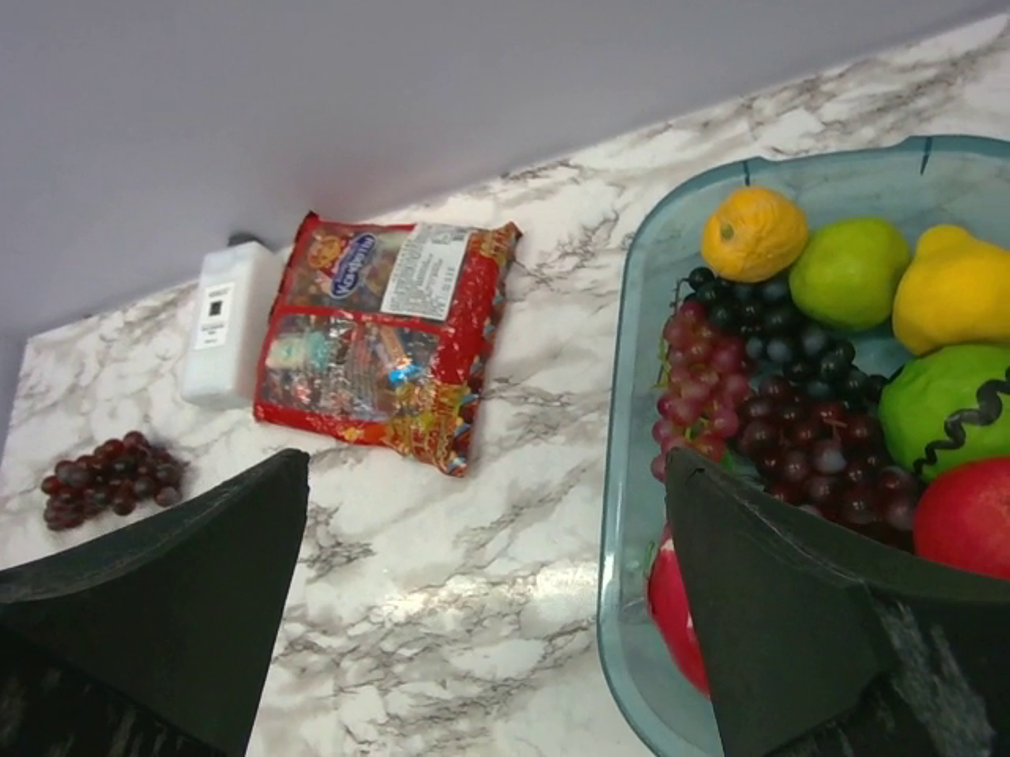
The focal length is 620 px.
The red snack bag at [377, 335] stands 5.0cm high.
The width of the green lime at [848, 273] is 5.7cm.
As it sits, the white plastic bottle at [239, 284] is 4.7cm tall.
